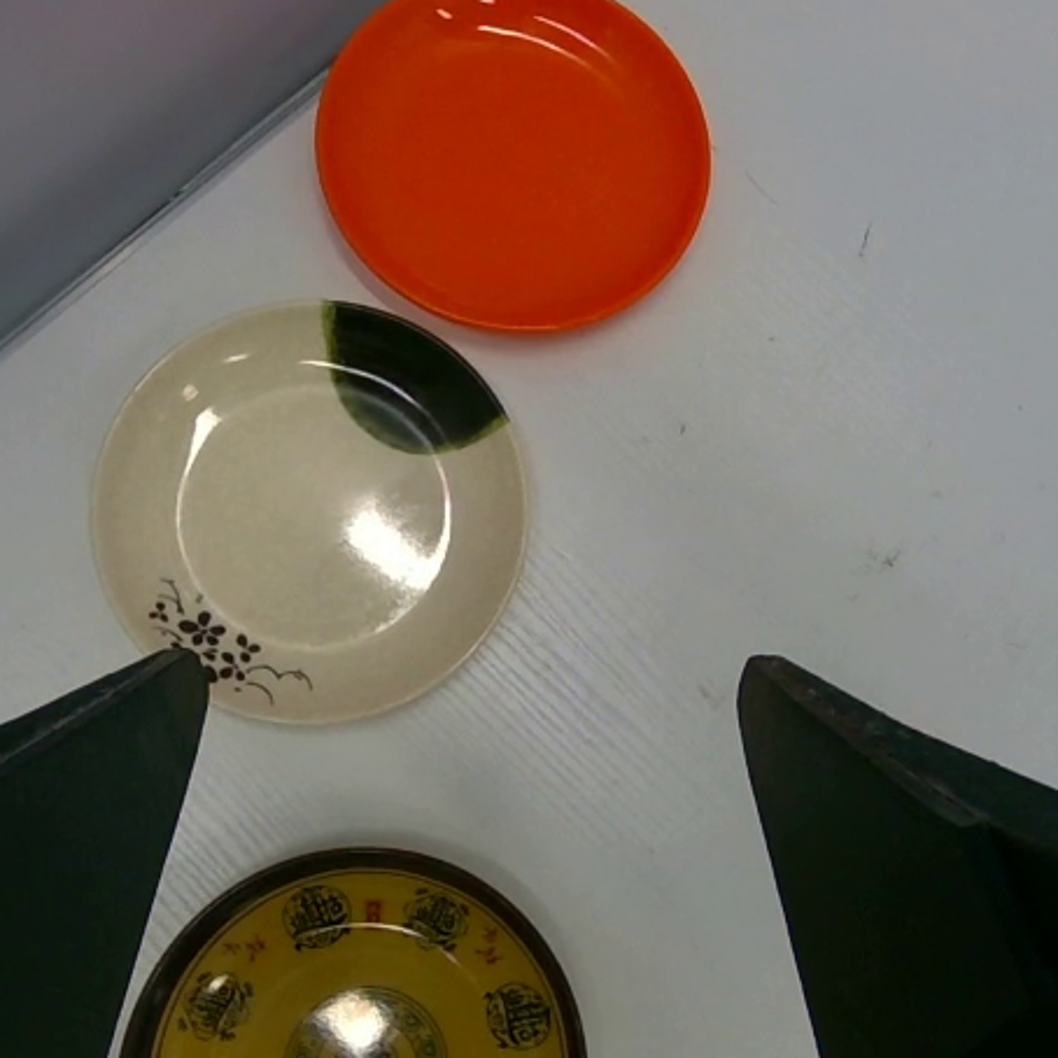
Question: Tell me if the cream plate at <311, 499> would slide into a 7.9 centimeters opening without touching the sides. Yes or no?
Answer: no

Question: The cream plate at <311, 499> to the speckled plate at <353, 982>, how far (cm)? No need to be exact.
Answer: 17 centimeters

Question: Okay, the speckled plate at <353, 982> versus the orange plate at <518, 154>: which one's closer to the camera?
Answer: the speckled plate

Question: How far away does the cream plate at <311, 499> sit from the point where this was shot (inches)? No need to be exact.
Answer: 13 inches

